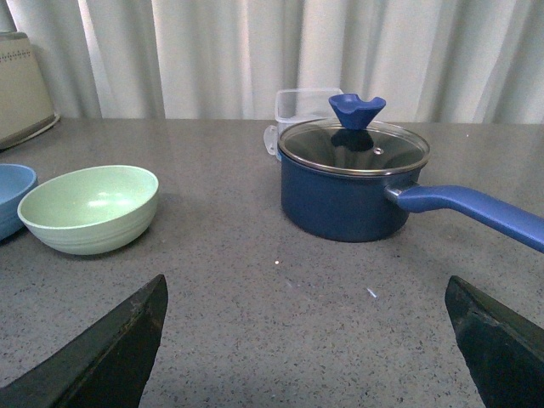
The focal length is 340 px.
Prompt: How much distance separates the camera from the spot at pixel column 41, row 237 (inches)? Use a full sentence.
Response: In camera coordinates, the spot at pixel column 41, row 237 has a depth of 12.4 inches.

Prompt: Is the spot at pixel column 180, row 280 less than 20 inches from the camera? (Y/N)
Response: Y

Prompt: Estimate the distance from the camera to the spot at pixel column 299, row 65. Report lengths in inches. Use a full sentence.
Response: The distance from the camera to the spot at pixel column 299, row 65 is 28.0 inches.

